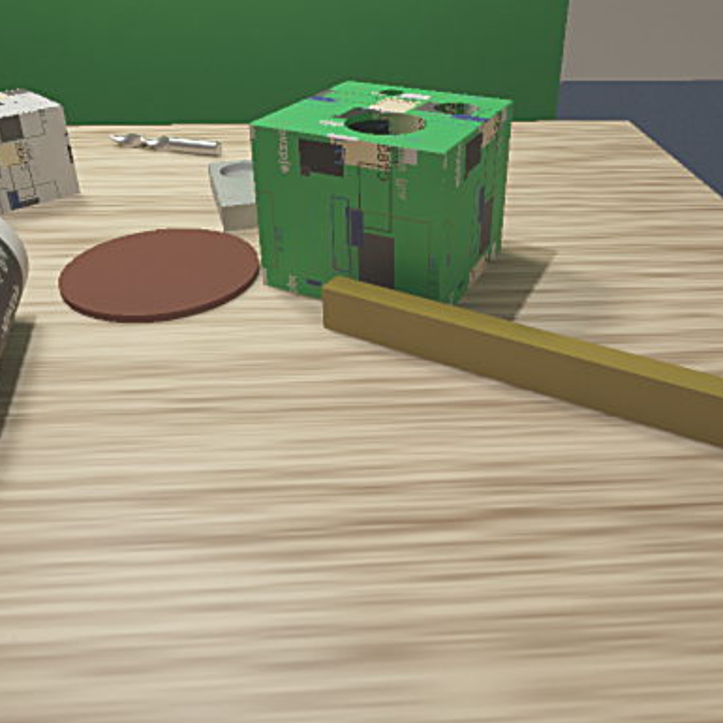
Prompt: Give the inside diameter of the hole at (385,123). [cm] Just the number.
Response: 4

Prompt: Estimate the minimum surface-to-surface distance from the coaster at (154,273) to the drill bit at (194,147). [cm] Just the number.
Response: 13

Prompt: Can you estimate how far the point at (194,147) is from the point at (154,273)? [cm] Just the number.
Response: 19

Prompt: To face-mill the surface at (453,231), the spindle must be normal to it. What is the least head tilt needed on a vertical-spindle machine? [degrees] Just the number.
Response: 90

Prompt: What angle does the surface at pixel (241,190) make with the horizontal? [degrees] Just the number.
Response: 0

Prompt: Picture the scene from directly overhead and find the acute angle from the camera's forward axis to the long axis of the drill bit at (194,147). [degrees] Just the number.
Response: 71

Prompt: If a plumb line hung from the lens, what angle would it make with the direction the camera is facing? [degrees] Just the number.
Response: 56

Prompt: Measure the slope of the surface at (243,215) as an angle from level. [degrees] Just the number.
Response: 90

